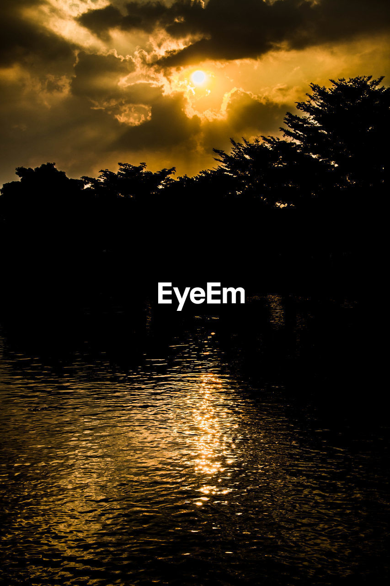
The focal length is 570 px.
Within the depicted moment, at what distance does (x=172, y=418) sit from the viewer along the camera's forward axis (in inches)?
286

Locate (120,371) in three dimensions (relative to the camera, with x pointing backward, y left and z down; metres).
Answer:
(-10.60, 1.37, 1.45)

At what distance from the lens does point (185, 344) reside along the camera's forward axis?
554 inches

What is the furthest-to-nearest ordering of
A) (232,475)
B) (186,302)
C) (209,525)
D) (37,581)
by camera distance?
(186,302), (232,475), (209,525), (37,581)

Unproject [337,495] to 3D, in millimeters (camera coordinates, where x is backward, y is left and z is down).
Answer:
(-4805, -1193, 1688)

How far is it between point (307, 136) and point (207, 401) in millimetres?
39210

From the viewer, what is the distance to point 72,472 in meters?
5.31

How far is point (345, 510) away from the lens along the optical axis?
447cm

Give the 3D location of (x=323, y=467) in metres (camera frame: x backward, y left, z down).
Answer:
(-5.50, -1.22, 1.66)

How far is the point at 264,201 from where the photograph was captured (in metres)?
53.8

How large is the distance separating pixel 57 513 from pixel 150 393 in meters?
4.34

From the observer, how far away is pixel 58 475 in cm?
523

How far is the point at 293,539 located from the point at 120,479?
5.79 feet

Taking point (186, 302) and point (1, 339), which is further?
point (186, 302)

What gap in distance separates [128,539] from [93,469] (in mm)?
1440

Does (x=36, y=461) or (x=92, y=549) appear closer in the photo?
(x=92, y=549)

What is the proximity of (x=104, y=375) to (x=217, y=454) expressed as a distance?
15.8ft

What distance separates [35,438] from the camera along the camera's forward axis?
6.40 metres

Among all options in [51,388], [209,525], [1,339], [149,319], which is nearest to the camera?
[209,525]

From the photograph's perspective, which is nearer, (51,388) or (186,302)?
(51,388)

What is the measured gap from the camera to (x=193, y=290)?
114 feet

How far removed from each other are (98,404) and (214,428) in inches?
80.0

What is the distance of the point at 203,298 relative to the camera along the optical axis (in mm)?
30453
